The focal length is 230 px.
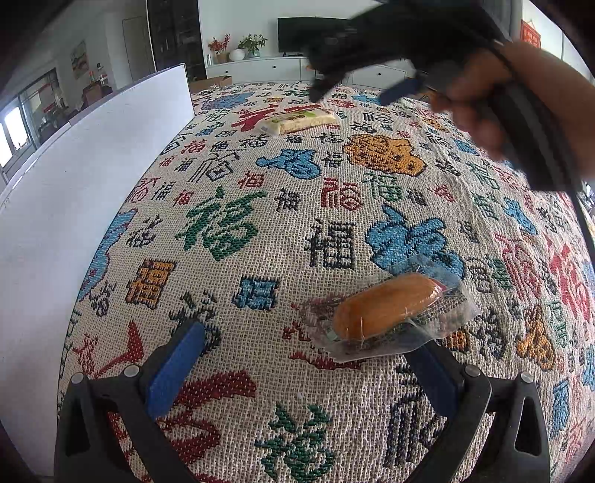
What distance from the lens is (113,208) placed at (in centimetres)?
15.9

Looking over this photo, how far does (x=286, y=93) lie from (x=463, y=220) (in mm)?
382

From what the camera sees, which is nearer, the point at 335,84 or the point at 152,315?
the point at 152,315

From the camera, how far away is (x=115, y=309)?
11.2cm

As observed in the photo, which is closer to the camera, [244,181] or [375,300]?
[375,300]

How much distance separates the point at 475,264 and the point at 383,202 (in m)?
0.087

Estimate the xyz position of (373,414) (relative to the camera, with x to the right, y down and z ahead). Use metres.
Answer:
(0.034, 0.074, 0.085)

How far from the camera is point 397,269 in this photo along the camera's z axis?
13.1 centimetres

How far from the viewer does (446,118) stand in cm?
33.1

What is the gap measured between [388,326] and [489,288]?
0.097 meters

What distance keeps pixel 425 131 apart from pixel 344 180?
0.678 ft

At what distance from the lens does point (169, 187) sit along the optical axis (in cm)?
18.4

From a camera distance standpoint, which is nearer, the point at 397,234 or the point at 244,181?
the point at 397,234

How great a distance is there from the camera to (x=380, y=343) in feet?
0.319

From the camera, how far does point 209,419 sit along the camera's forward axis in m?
0.082

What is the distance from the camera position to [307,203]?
166mm

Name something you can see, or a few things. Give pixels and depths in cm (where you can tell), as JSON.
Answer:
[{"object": "tall white board", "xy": [74, 178]}, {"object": "clear wrapper", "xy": [386, 310]}, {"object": "patterned cloth", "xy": [260, 193], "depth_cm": 17.2}]

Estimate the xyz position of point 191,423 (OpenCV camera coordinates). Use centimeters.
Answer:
(-5.3, 8.2, 7.9)
